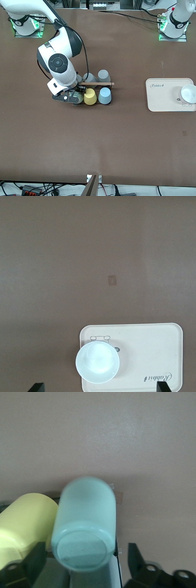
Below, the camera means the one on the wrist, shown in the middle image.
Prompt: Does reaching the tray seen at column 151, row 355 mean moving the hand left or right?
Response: Right

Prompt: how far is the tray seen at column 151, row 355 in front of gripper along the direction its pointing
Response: Roughly 0.399 metres

